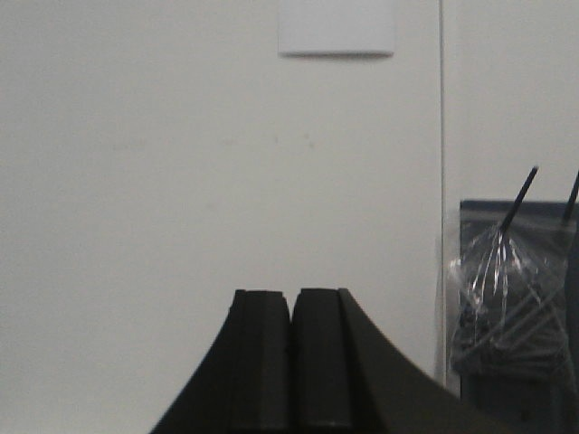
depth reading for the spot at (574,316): 70.6 cm
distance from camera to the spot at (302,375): 8.3 cm
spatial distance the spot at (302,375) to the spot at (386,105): 76.8 cm
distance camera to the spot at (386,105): 80.2 cm
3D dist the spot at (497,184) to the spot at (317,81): 36.1 cm
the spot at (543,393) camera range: 71.3 cm
